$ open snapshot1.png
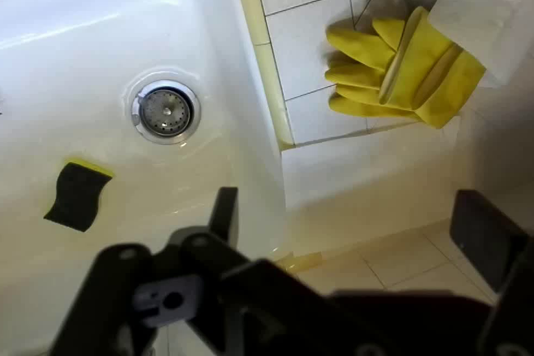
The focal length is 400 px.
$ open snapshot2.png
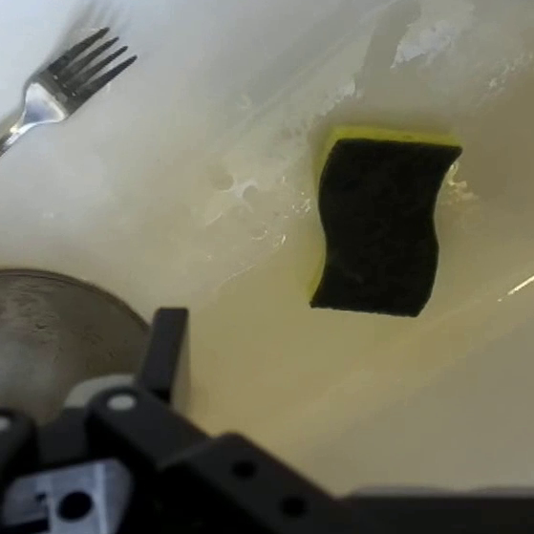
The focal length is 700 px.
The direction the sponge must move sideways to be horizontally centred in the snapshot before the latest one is right.
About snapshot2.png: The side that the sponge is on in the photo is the right.
